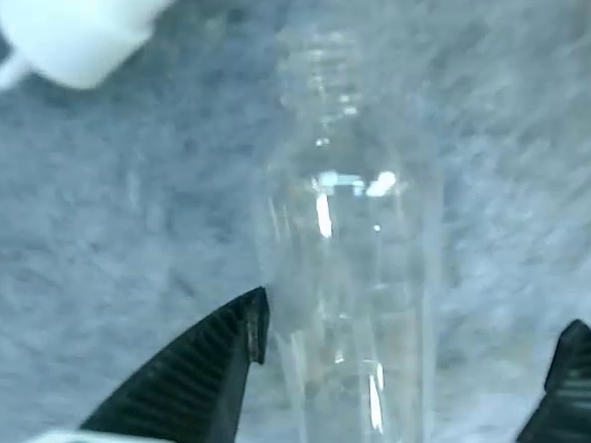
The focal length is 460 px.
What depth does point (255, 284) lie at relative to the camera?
0.133m

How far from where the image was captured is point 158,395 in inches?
3.47

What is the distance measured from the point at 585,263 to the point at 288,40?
106 millimetres

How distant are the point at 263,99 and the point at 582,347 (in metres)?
0.090

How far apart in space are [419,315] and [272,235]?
5.0 centimetres

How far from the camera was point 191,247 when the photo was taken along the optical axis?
0.130 meters

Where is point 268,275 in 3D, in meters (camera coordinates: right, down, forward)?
(-0.008, 0.015, 0.129)

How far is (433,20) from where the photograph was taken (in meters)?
0.100

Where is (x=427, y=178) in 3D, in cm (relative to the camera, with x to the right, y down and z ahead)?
(3.5, -1.1, 11.9)

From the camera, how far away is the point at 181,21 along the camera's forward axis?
0.100 meters

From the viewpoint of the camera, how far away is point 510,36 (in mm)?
102

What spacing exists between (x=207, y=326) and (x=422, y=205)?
64mm

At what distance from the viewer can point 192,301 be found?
0.140m

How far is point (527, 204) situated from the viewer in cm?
12.3

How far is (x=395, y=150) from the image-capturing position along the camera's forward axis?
11.5 centimetres

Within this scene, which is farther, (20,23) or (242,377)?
(242,377)

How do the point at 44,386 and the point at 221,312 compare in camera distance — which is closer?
the point at 221,312

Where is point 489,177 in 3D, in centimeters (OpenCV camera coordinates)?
(5.1, -1.2, 11.9)

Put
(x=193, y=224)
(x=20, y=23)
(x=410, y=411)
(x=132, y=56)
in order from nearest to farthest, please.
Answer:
1. (x=20, y=23)
2. (x=132, y=56)
3. (x=193, y=224)
4. (x=410, y=411)

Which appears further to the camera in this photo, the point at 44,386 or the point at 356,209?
the point at 44,386

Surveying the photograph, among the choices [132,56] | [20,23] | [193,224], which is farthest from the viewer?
[193,224]

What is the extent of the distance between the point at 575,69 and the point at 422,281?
65 millimetres

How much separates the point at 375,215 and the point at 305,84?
3.7cm
